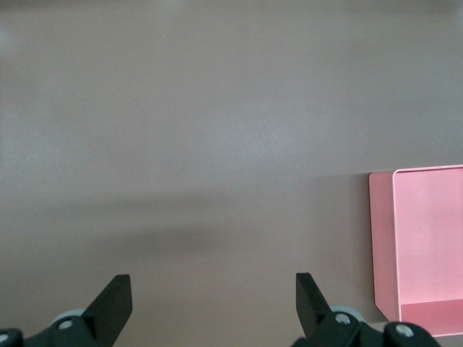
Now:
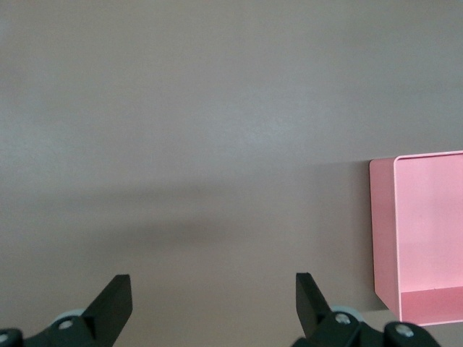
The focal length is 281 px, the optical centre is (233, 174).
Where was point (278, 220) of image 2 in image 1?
[279, 230]
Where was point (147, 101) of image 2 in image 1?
[153, 113]
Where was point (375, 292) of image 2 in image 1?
[375, 303]
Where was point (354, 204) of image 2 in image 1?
[354, 215]
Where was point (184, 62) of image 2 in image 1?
[189, 76]
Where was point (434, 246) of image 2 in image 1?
[433, 258]
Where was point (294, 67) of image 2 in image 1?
[295, 82]
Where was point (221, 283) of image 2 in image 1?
[222, 292]
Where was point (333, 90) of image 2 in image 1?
[334, 105]
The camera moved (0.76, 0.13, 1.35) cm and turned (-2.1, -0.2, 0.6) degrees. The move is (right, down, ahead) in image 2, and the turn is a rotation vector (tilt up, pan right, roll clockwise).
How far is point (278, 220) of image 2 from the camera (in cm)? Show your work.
Same point in image 1: (279, 230)
Lens distortion: small
Corrected for the turn = (279, 230) rotated by (2.1, 0.2, -0.6) degrees = (280, 219)
Disparity in x = 280 - 278 = 2 px, too small to triangulate
Depth ≈ 58.9 cm
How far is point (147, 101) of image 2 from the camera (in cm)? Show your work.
Same point in image 1: (153, 113)
Lens distortion: small
Corrected for the turn = (153, 113) rotated by (2.1, 0.2, -0.6) degrees = (153, 103)
Disparity in x = 153 - 147 = 6 px, too small to triangulate
Depth ≈ 56.0 cm
